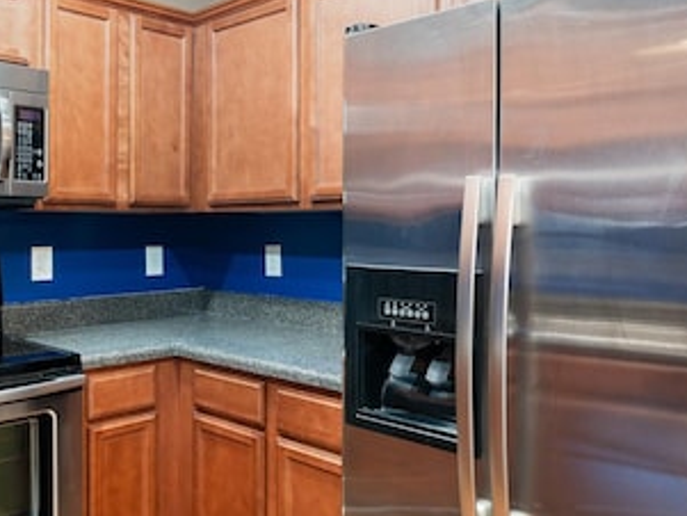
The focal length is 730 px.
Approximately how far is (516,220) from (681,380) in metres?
0.40

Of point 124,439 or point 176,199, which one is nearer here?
point 124,439

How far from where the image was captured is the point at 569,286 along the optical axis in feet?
4.68

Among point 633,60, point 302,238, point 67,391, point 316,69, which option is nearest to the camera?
point 633,60

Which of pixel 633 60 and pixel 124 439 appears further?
pixel 124 439

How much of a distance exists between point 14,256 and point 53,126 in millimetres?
562

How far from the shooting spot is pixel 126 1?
272cm

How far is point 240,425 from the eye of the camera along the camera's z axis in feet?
7.66

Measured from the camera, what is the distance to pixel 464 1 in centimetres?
207

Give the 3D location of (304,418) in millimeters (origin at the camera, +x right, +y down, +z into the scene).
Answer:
(-121, 473, 2139)

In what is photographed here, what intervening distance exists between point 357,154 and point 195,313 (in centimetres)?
179

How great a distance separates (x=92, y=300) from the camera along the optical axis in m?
2.95

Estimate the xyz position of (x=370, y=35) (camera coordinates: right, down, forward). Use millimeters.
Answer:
(58, -525, 1745)

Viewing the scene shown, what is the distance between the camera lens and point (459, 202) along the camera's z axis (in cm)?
159

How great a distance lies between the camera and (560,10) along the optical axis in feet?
4.79

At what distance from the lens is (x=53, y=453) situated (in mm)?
2114

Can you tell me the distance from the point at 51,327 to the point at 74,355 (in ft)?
2.17

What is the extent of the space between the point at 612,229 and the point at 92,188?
6.28 feet

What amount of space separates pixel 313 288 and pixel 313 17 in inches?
41.3

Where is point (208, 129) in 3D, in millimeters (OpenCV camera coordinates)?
(-554, -525, 2920)

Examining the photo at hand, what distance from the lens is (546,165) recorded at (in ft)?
4.80

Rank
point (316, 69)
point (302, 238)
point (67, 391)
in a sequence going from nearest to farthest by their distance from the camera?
point (67, 391) → point (316, 69) → point (302, 238)
